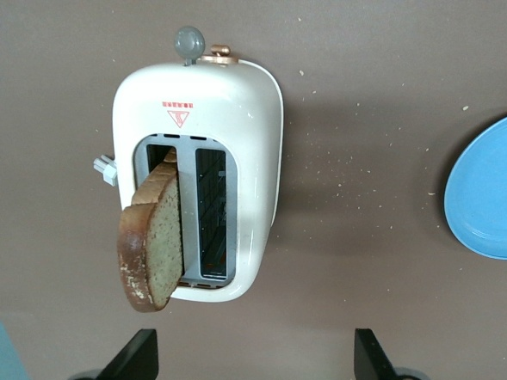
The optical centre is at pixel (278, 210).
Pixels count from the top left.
1. What move, in mm along the camera axes (x right, y down, z forward), would bring the gripper's fingertips exactly to the bread slice?
(-79, -44, 69)
2. how far away is the white toaster from the gripper's fingertips in x, y and z? use mm and camera axes x right, y down, z forward, measuring from the fingertips.
(-39, -139, 87)
